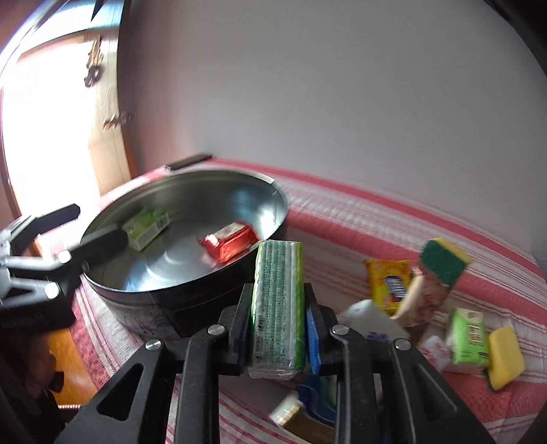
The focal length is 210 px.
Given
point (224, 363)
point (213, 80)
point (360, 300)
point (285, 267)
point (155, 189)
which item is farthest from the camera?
point (213, 80)

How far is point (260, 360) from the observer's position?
0.255 feet

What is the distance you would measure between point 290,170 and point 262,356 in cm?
50.6

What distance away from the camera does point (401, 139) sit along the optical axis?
1.205 feet

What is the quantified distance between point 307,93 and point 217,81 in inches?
11.74

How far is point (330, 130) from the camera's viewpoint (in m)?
0.442

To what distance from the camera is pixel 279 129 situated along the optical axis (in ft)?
1.661

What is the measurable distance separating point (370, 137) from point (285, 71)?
263 millimetres

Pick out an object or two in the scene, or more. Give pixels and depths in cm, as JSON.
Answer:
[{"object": "metal basin", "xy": [191, 304], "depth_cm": 14.8}, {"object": "green tissue pack", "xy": [278, 307], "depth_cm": 9.3}, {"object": "striped tablecloth", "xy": [376, 219], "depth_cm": 33.4}]

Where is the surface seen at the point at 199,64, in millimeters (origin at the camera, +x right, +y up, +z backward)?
(-251, 565, -489)

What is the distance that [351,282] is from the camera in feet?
0.723

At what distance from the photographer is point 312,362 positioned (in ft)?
0.230

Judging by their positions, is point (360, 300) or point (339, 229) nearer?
point (360, 300)

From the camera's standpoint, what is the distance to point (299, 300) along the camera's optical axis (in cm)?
9.7

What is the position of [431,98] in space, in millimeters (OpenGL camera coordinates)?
(327, 287, -275)

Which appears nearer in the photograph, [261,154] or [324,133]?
[324,133]

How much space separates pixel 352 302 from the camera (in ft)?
0.651

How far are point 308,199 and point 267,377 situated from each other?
1.103 feet
